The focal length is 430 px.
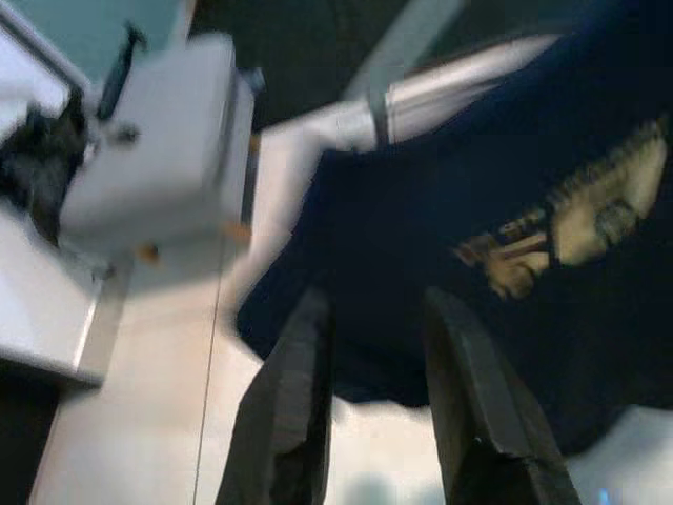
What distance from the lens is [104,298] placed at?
1106 millimetres

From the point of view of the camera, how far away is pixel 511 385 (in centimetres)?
7.0

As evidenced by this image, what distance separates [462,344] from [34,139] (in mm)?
1110

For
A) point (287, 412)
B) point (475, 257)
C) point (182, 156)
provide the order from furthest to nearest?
point (182, 156)
point (475, 257)
point (287, 412)

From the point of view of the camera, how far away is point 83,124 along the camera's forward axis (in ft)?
3.089

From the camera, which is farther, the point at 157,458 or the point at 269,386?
the point at 157,458

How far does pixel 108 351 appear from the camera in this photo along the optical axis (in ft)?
3.440

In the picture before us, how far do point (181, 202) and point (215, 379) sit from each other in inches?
15.23

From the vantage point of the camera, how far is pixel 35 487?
35.66 inches

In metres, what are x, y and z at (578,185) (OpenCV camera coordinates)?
(0.139, -0.038, 0.245)

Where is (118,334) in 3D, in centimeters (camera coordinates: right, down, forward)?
(-55.8, 21.0, 106.8)

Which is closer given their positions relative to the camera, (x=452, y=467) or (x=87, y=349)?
(x=452, y=467)

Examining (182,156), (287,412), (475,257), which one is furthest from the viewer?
(182,156)

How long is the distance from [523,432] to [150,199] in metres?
0.902

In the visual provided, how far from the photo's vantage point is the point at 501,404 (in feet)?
0.217

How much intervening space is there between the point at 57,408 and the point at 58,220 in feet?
1.510

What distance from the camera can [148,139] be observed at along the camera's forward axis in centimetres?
89.5

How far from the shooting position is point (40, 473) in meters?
0.920

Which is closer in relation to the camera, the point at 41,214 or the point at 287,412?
the point at 287,412

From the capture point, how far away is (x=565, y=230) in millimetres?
262

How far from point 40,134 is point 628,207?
3.506 ft

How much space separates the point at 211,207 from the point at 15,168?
1.380 ft

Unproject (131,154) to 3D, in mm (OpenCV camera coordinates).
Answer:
(-434, -203, 888)
